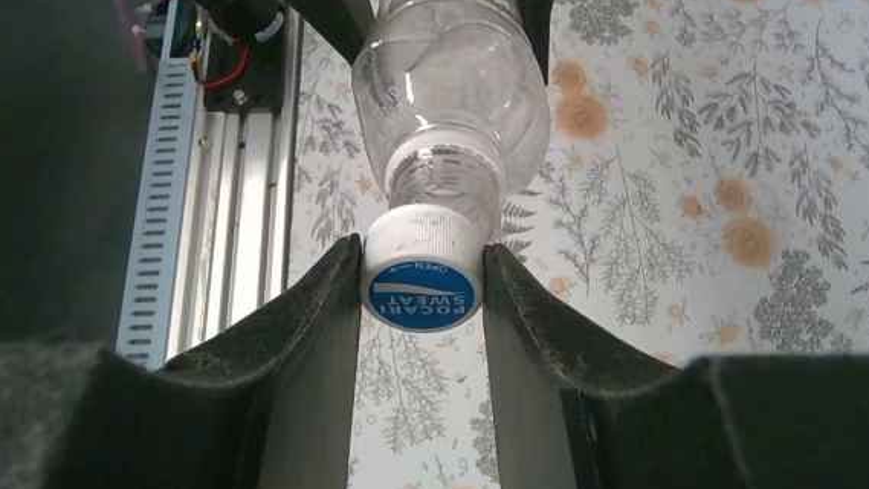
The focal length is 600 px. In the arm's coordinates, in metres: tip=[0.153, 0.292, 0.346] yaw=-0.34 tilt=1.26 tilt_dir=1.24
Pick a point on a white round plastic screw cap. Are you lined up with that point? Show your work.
White round plastic screw cap: at (423, 280)
Where the gripper would land if lowered vertically: (423, 255)
Gap right in the image ≈ 0.000 m
Gap up in the image ≈ -0.009 m
Image right, in the arm's axes = (cos(yaw), sin(yaw)) = (cos(-0.34), sin(-0.34)) = (0.943, -0.333)
Image up, in the arm's axes = (-sin(yaw), cos(yaw)) = (0.333, 0.943)
Move = gap right × image right + gap up × image up = 0.000 × (0.943, -0.333) + (-0.009) × (0.333, 0.943) = (-0.003, -0.008) m
New position = tip + move = (0.153, 0.292) + (-0.003, -0.008) = (0.150, 0.284) m
Distance to move = √((-0.003)² + (-0.008)²) = 0.009 m
Lined up (within 0.02 m)? 0.009 < 0.02, so yes
